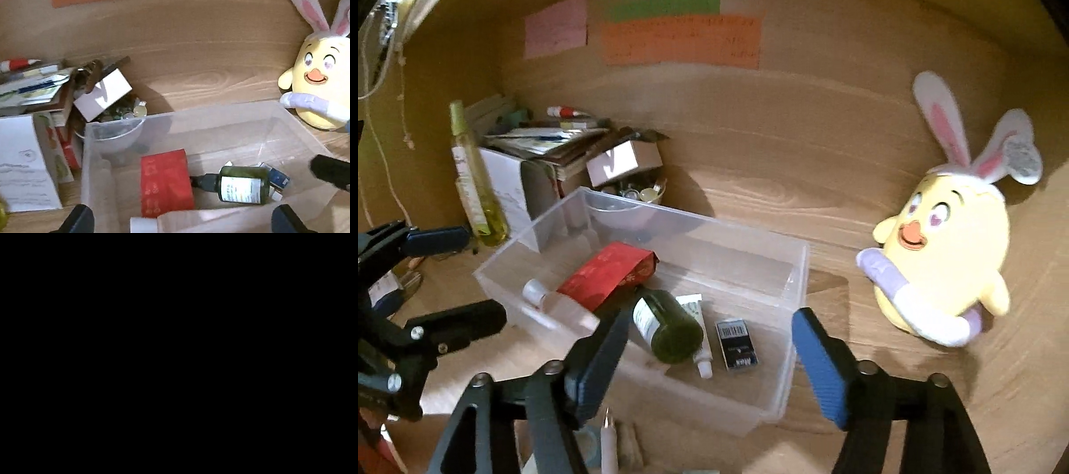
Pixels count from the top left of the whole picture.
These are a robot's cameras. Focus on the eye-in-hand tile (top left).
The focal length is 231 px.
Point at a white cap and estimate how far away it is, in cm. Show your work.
Position in the image: (145, 227)
Edge pixels: (129, 228), (158, 228)
Size in pixels = 158 - 129 = 29 px
Physical size ≈ 2.4 cm
Distance from the camera = focal length · physical size / size in pixels = 231 · 2.4 / 29 = 19.1 cm
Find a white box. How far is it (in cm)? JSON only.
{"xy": [7, 163], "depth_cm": 19.7}
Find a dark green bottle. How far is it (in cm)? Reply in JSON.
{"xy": [242, 188], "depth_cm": 22.8}
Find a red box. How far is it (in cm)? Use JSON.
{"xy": [166, 182], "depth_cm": 24.7}
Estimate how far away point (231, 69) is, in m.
0.40
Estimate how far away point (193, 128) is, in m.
0.30
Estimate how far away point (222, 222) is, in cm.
16.3
